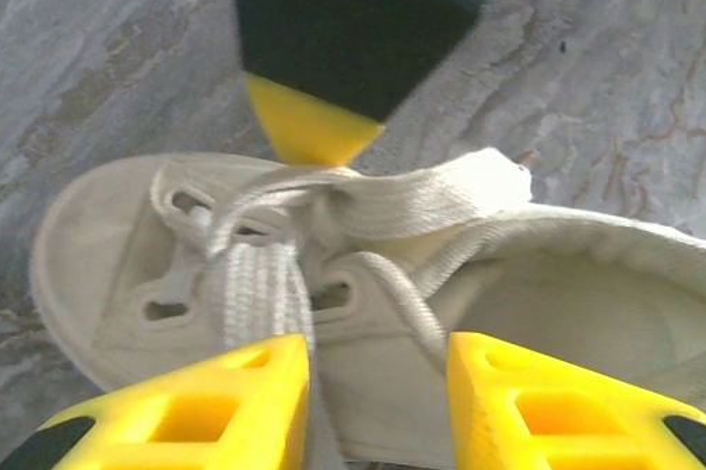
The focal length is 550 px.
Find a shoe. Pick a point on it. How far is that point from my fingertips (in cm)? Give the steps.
Where the fingertips would meet: at (376, 366), depth: about 9.3 cm
Shoe: at (174, 260), depth: about 18.1 cm
Ahead = object depth - fingertip depth = 18.1 - 9.3 = 8.8 cm
Right of the fingertips: about -6.6 cm
Down from the fingertips: about -0.2 cm
Straight-line distance = sqrt(ahead^2 + right^2 + down^2) = sqrt(8.8^2 + (-6.6)^2 + (-0.2)^2) = 11.0 cm
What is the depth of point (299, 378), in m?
0.084
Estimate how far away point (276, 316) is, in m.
0.128
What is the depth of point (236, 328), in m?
0.126
